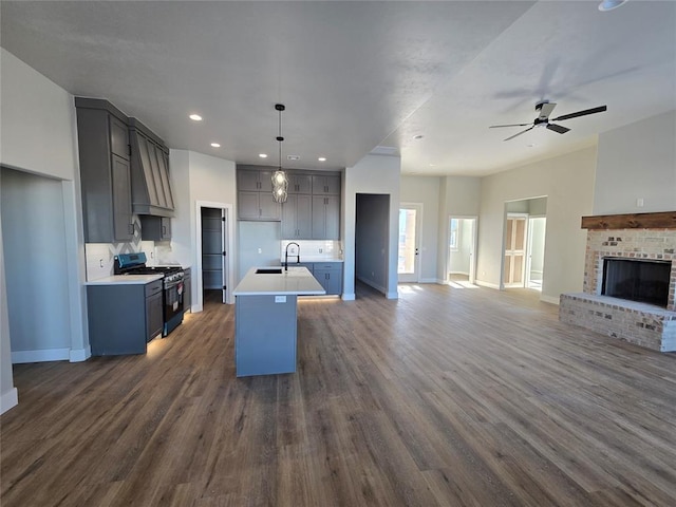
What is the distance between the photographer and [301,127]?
3.92 metres

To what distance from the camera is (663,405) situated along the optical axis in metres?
2.53

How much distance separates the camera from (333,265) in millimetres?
6426

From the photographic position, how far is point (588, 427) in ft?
7.35

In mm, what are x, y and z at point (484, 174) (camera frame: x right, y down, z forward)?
(4224, -2272, 8391)

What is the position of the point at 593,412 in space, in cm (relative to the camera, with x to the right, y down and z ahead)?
(213, 133, 242)

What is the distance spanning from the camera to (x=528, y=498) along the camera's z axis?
163 cm

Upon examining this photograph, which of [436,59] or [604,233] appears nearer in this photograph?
[436,59]

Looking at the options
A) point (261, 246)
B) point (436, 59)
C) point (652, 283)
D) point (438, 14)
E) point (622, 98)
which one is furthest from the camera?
point (261, 246)

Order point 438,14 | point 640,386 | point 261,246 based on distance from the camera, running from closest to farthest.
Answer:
point 438,14 < point 640,386 < point 261,246

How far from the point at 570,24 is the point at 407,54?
132 centimetres

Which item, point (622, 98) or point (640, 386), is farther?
point (622, 98)

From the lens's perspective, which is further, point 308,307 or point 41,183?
point 308,307

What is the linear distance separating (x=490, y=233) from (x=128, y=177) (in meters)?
8.44

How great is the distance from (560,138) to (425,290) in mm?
4202

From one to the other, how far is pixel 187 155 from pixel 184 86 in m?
2.57

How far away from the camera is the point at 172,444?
201 centimetres

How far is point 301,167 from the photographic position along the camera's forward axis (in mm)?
6355

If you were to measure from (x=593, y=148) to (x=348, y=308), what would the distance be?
568 cm

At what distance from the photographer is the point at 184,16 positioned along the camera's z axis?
1.91m

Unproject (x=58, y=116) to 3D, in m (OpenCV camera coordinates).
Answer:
(-2.86, -1.40, 2.97)

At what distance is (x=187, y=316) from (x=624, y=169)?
24.7ft

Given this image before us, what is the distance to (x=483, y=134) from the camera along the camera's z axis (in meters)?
4.87
